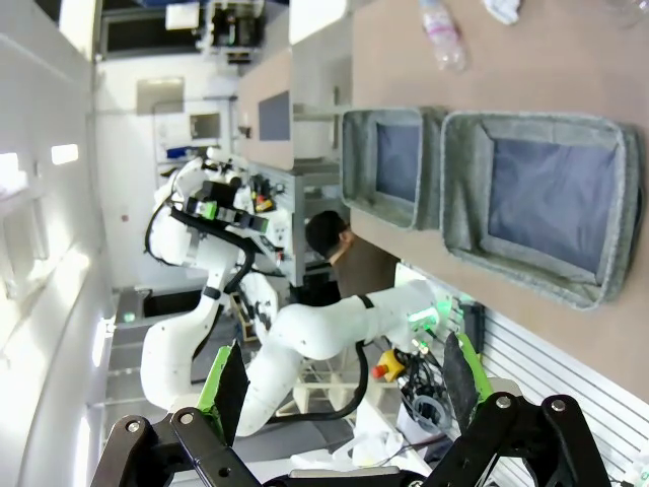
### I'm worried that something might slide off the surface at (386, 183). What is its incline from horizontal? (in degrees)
2°

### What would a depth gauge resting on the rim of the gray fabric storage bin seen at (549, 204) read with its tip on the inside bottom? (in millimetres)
77mm

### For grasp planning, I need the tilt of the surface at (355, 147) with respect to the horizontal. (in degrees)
90°

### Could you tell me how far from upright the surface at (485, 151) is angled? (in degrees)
58°

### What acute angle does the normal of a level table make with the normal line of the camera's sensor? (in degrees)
68°

